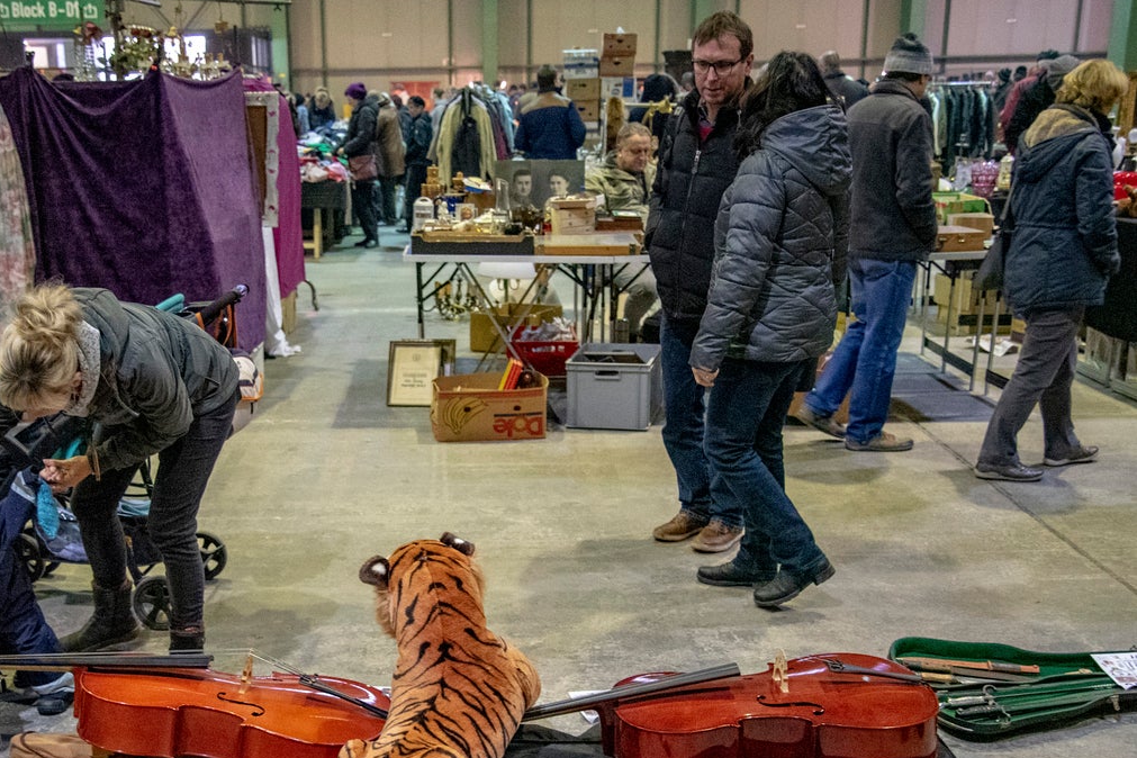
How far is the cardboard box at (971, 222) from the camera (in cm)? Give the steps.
Edge pixels: (947, 215), (991, 236)
True size ≈ 28.2 cm
Size in the image = √((991 − 947)² + (236 − 215)²) = 49 px
Focal length ≈ 1250 px
Distance from the camera = focal length × true size ÷ size in the image = 1250 × 28.2 ÷ 49 = 719.4 cm
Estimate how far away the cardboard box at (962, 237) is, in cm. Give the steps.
Edge pixels: (936, 236), (988, 239)
True size ≈ 28.3 cm
Size in the image = √((988 − 936)² + (239 − 236)²) = 52 px
Distance from the camera = focal length × true size ÷ size in the image = 1250 × 28.3 ÷ 52 = 680.3 cm
